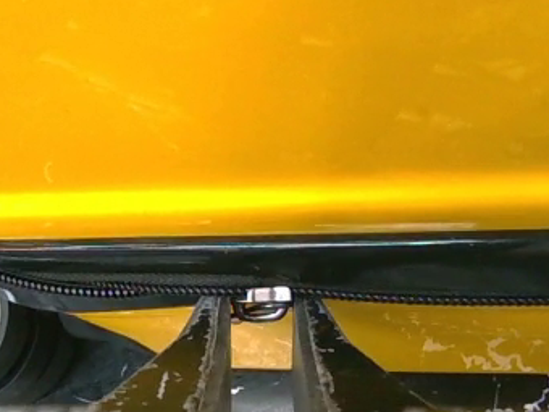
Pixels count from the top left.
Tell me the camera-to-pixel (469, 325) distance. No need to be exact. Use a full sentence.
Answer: Relative to the camera, pixel (469, 325) sits at a depth of 0.17 metres.
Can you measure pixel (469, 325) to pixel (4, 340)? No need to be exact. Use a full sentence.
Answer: The real-world distance between pixel (469, 325) and pixel (4, 340) is approximately 0.16 metres.
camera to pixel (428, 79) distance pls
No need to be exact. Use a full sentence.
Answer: The depth of pixel (428, 79) is 0.09 metres.
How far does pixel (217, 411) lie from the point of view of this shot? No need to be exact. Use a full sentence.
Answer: The distance from the camera to pixel (217, 411) is 0.09 metres.
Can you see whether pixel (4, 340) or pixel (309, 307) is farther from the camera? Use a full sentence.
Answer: Between pixel (4, 340) and pixel (309, 307), the more distant from the lens is pixel (4, 340).
